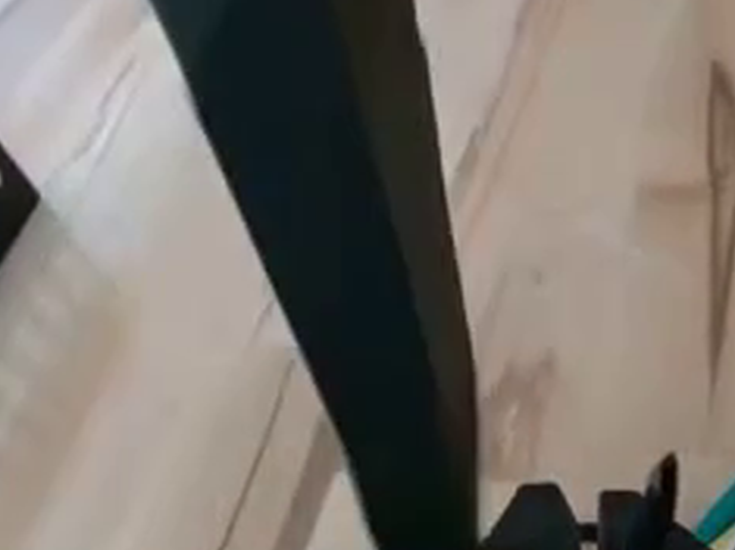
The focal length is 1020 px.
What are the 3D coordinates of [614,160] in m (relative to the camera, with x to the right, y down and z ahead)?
(0.059, -0.027, 0.238)

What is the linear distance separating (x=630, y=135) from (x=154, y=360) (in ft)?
0.411

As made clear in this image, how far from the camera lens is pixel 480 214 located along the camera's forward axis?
24.1cm

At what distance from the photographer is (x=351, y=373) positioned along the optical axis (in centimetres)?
6.8

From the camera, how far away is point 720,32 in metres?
0.258

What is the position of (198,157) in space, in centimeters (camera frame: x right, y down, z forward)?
(-4.7, -3.3, 30.2)

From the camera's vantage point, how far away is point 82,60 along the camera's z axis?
1.219 ft

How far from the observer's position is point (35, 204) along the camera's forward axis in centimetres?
31.0

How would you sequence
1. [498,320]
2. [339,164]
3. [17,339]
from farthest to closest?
1. [17,339]
2. [498,320]
3. [339,164]

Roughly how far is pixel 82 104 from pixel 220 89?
0.295 m

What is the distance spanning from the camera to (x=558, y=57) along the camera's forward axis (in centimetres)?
27.5

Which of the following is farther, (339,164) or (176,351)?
(176,351)

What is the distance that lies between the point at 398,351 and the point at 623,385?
13.1 cm

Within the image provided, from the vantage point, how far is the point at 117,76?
0.354 meters

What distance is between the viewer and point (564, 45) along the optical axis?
0.917 ft

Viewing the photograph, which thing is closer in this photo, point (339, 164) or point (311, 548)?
point (339, 164)

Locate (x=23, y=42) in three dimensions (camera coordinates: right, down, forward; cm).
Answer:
(-12.3, -8.4, 39.7)

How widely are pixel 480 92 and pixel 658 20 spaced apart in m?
0.052

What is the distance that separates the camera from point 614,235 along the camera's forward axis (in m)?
0.219

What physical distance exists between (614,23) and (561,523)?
213 millimetres

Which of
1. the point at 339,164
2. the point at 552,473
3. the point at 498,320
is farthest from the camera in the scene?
the point at 498,320

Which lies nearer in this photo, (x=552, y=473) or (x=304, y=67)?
(x=304, y=67)
